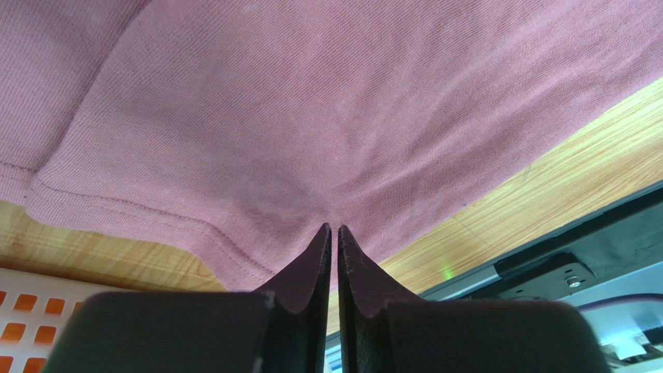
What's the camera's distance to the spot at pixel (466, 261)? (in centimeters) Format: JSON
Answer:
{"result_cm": 24.2}
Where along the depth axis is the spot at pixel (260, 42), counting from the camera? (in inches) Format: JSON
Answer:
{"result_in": 3.6}
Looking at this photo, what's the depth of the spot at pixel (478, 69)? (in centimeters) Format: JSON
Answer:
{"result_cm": 11.0}
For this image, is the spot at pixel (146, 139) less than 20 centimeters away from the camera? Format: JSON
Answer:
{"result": true}
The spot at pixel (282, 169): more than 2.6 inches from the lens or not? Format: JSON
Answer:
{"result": true}
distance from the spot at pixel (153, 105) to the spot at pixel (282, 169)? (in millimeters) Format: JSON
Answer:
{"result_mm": 51}
